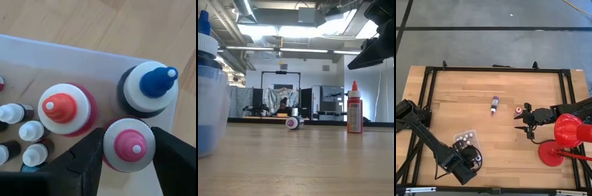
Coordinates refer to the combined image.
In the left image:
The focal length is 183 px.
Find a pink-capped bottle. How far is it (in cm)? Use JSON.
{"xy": [129, 145], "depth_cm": 8.7}
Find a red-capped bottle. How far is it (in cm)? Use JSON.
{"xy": [63, 108], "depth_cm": 9.3}
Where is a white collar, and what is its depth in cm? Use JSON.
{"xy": [107, 151], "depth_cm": 9.1}
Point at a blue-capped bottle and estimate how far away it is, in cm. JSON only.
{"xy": [148, 89], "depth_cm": 9.7}
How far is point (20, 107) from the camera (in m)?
0.159
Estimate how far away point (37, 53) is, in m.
0.197
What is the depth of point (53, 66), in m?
0.197
